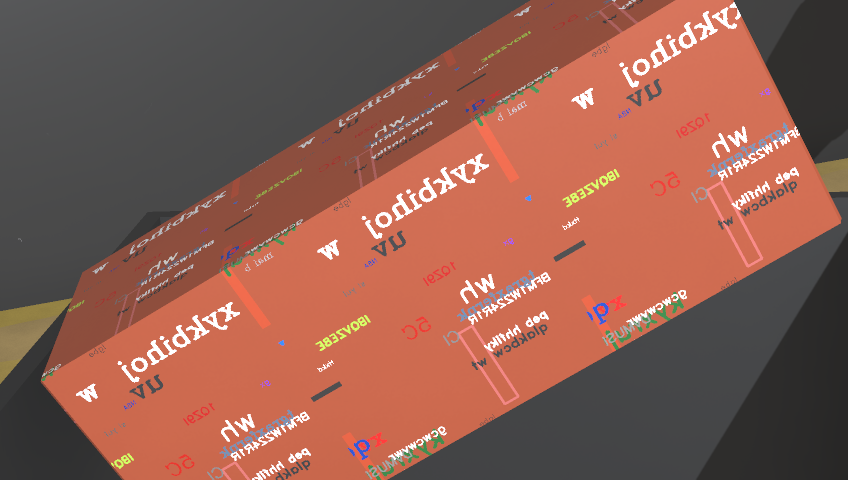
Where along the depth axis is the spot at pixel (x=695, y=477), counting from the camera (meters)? 0.479
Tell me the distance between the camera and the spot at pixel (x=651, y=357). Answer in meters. 0.463
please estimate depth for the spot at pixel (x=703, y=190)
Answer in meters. 0.318
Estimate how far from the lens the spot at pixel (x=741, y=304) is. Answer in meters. 0.453
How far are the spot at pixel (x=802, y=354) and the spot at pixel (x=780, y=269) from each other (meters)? 0.034
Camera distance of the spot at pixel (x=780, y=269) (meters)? 0.447
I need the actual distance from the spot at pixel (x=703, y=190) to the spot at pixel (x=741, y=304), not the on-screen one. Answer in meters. 0.146
